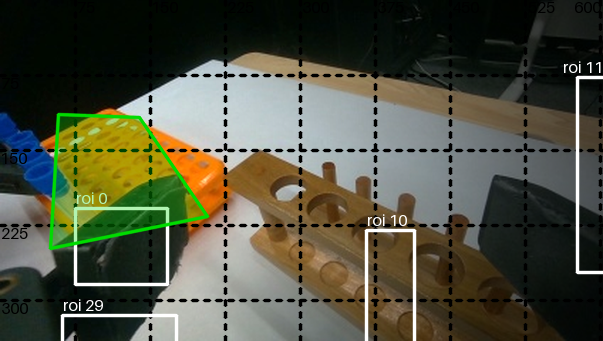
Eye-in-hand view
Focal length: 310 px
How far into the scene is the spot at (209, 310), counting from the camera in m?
0.227
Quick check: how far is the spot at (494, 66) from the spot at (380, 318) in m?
1.955
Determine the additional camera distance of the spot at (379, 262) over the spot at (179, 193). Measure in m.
0.061
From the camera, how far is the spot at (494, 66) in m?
1.710
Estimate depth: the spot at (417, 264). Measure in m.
0.212
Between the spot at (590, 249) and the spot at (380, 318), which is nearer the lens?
spot at (590, 249)
